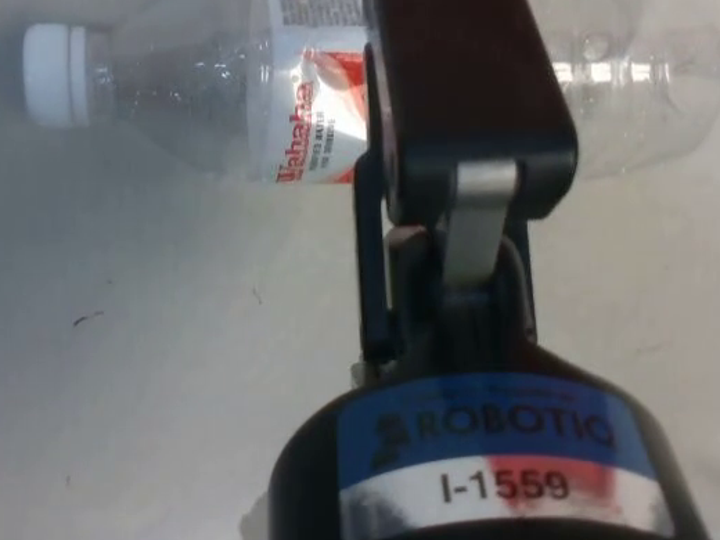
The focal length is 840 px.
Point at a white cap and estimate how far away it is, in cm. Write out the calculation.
Location: (57, 97)
Opposite edges: (53, 24), (58, 128)
Apparent span = √((58 - 53)² + (128 - 24)²) = 104 px
True span ≈ 3.2 cm
Distance from the camera = focal length × true span / apparent span = 840 × 3.2 / 104 = 25.8 cm
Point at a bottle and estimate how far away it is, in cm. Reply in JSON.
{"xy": [238, 72], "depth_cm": 25.2}
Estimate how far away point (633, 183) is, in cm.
38.3
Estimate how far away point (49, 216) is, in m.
0.345
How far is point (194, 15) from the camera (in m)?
0.263
